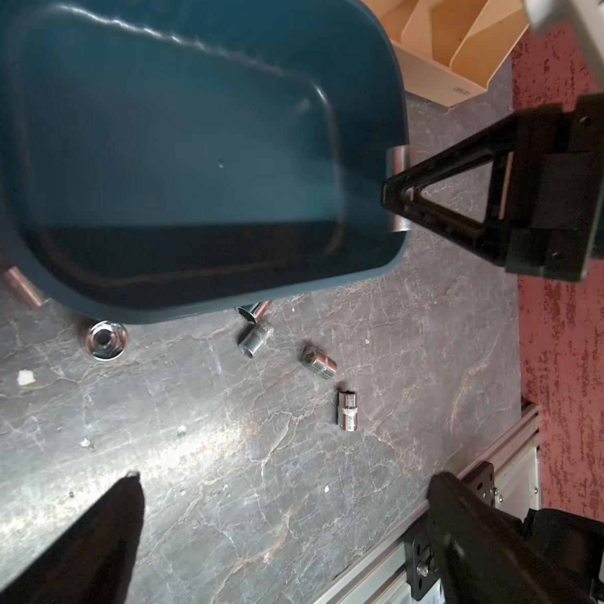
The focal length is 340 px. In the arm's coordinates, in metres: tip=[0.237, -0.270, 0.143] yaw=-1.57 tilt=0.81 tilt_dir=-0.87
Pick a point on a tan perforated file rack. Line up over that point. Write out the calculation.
Tan perforated file rack: pixel (447, 46)
Spot straight below the gripper: (142, 393)
Offset right in the image ≈ 0.259 m
Offset up in the image ≈ 0.276 m
Image right, in the arm's axes = (cos(yaw), sin(yaw)) = (cos(-1.57), sin(-1.57)) = (0.001, -1.000)
Image up, in the arm's axes = (-sin(yaw), cos(yaw)) = (1.000, 0.001)
Move = offset right × image right + offset up × image up = 0.259 × (0.001, -1.000) + 0.276 × (1.000, 0.001) = (0.276, -0.259) m
Target = tip + move = (0.237, -0.270) + (0.276, -0.259) = (0.513, -0.529) m
Distance to move = √(0.276² + (-0.259)²) = 0.378 m
Lined up before moving (within 0.02 m)? 0.378 ≥ 0.02, so no
